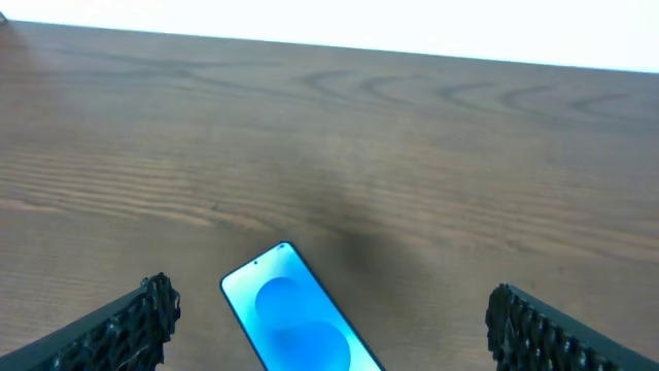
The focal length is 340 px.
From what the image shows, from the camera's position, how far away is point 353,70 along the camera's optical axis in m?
0.510

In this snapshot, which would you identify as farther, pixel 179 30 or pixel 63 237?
pixel 179 30

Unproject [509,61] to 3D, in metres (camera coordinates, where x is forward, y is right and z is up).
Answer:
(0.547, 0.292, 0.205)

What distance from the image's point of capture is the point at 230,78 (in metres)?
0.485

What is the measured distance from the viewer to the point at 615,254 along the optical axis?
34.1 cm

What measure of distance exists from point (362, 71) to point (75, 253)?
1.388 ft

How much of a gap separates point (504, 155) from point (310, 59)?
31.5cm

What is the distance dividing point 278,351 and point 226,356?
1.73 inches

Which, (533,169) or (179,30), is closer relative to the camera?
(533,169)

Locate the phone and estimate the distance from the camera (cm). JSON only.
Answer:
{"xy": [299, 318], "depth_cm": 27.8}

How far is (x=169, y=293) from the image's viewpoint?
100mm

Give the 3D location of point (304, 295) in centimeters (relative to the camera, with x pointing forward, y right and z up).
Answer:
(29.0, -2.4, -9.5)

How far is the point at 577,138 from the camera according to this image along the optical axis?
444mm

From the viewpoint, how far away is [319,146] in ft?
1.351

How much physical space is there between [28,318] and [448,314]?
1.174 ft

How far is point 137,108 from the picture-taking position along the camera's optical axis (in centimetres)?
43.8

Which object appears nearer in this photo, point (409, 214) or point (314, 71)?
point (409, 214)

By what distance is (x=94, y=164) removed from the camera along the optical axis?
0.380 meters
